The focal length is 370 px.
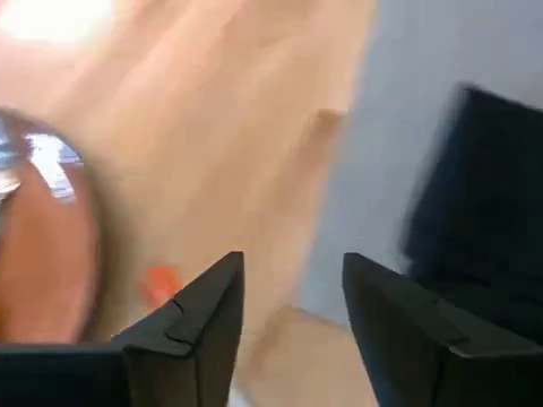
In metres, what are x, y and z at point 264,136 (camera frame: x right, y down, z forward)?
(-0.005, -0.045, 0.249)

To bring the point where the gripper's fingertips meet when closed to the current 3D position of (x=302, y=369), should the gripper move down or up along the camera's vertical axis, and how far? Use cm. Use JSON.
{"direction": "down", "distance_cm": 7.7}

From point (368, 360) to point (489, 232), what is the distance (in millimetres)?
164

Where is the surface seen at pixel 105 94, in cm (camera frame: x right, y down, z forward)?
(-12.1, -8.0, 26.3)

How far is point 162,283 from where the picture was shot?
0.23 metres

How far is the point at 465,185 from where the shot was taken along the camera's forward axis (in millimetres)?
224

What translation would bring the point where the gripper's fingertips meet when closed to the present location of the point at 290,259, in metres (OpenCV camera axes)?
(0.005, 0.015, 0.118)

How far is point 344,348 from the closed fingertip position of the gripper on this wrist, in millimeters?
128

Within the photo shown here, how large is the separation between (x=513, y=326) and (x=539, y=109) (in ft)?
0.45

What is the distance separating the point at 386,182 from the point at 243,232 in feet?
0.32

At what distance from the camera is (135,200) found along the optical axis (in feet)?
0.80

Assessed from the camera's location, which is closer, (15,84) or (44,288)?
(44,288)

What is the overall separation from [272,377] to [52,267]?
152 mm

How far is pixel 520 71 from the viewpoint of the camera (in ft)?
0.82

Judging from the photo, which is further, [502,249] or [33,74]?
[33,74]

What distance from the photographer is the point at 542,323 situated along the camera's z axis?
20.6 centimetres

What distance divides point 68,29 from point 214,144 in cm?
15.6

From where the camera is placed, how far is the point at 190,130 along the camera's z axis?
25.2 cm

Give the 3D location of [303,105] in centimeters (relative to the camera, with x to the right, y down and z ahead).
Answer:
(2.2, -6.7, 25.2)

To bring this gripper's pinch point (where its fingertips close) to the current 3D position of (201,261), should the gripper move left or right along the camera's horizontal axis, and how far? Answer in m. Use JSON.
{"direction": "left", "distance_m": 0.050}

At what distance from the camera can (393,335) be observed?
7.5cm

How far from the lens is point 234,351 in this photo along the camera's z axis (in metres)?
0.09

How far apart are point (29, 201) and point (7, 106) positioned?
0.282 ft

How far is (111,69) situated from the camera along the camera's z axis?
26.8cm
